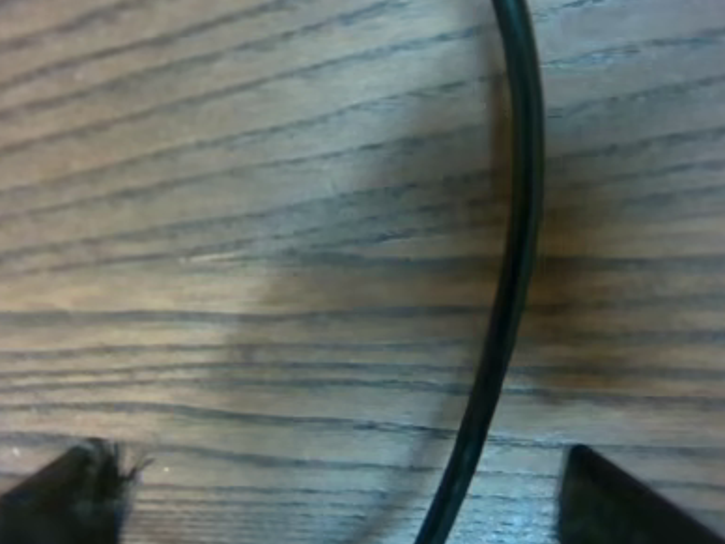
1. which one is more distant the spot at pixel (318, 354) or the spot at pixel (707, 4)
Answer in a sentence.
Between the spot at pixel (318, 354) and the spot at pixel (707, 4), the more distant from the lens is the spot at pixel (318, 354).
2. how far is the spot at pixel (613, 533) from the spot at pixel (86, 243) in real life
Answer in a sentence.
The segment joining the spot at pixel (86, 243) and the spot at pixel (613, 533) has a length of 4.6 inches.
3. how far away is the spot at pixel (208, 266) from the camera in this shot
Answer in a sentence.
The spot at pixel (208, 266) has a depth from the camera of 5.1 inches.
